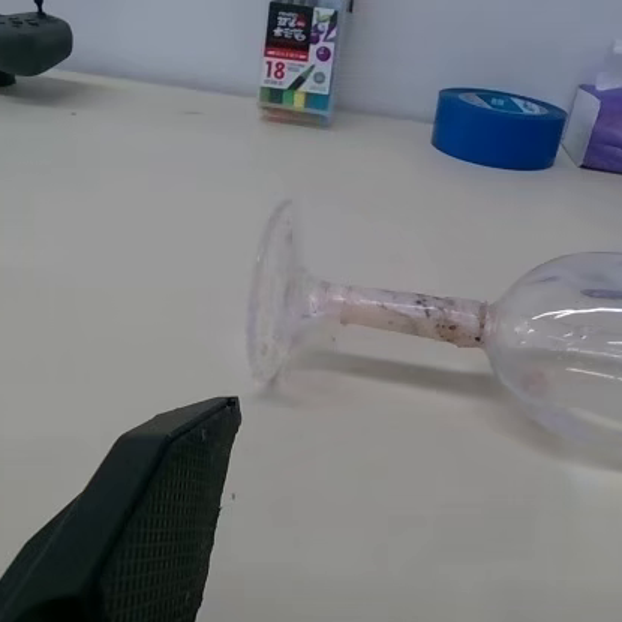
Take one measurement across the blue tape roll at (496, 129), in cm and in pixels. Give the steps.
Real size ≈ 11.3 cm
Edge pixels: (436, 117), (560, 142)
Size in pixels = √((560 - 436)² + (142 - 117)²) = 126 px
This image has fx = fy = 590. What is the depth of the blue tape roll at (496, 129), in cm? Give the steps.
Distance from the camera = focal length · real size / size in pixels = 590 · 11.3 / 126 = 52.9 cm
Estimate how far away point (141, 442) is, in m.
0.075
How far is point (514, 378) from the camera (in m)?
0.225
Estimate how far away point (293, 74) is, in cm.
53.4
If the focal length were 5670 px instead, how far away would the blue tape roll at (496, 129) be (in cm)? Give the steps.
Distance from the camera = focal length · real size / size in pixels = 5670 · 11.3 / 126 = 508.5 cm
